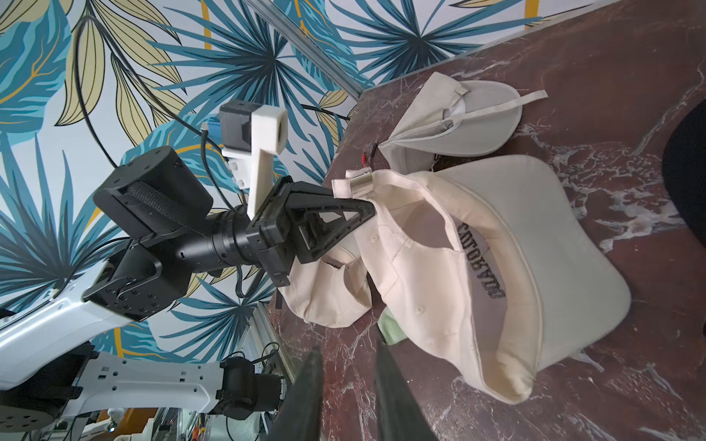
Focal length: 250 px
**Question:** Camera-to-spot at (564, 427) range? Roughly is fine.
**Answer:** Roughly 22 centimeters.

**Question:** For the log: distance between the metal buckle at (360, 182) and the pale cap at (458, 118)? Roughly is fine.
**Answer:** Roughly 27 centimeters.

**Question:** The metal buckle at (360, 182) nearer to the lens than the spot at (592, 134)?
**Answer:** Yep.

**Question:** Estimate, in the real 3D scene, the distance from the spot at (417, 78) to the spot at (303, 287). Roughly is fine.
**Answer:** Roughly 51 centimeters.

